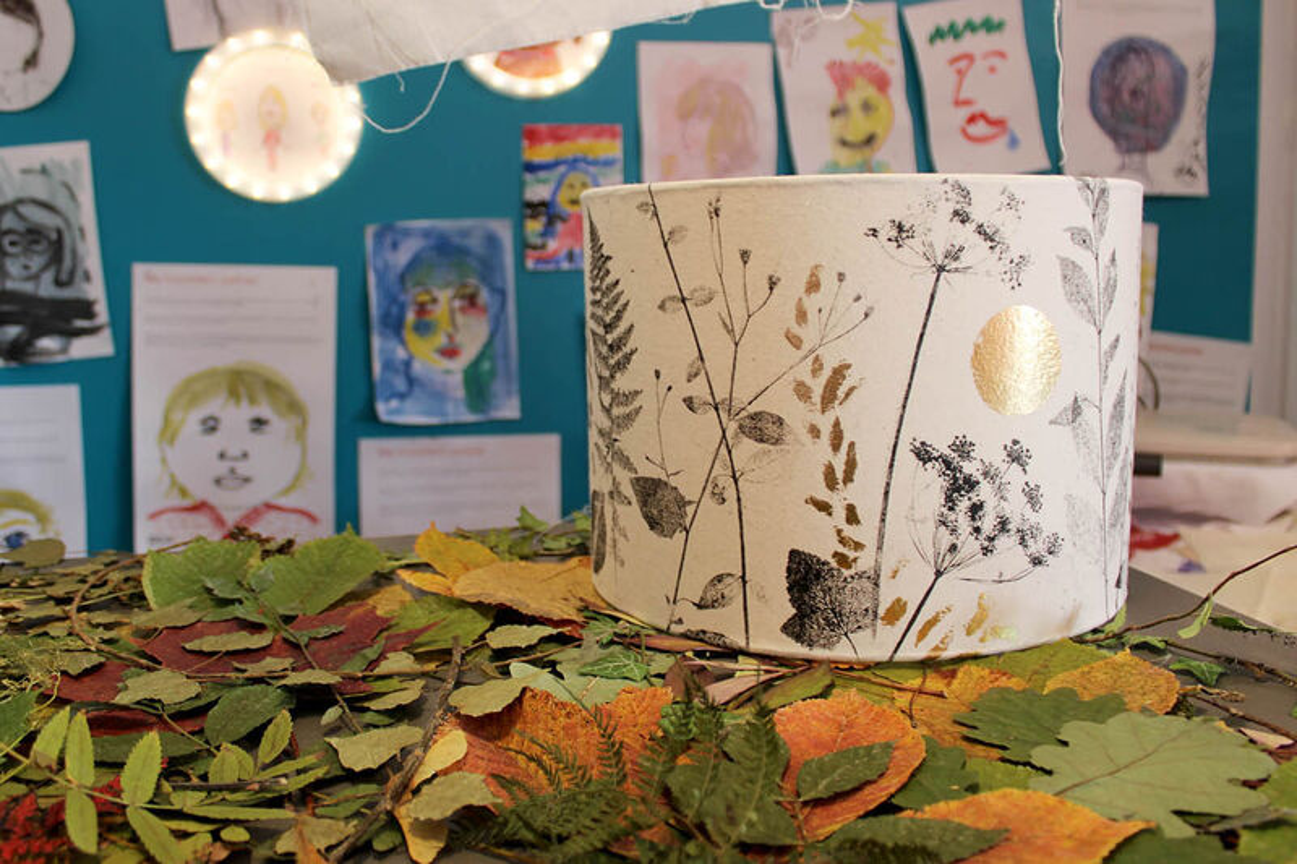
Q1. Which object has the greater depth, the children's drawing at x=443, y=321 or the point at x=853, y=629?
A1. The children's drawing at x=443, y=321

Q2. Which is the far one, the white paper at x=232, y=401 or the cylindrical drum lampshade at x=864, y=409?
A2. The white paper

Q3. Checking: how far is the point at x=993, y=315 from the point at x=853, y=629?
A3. Roughly 18.7 cm

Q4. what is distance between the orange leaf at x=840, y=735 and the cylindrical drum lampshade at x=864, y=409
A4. Roughly 17.5 cm

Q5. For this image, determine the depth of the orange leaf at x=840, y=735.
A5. Roughly 79.0 cm

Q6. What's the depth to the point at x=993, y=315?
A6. Roughly 84.8 cm

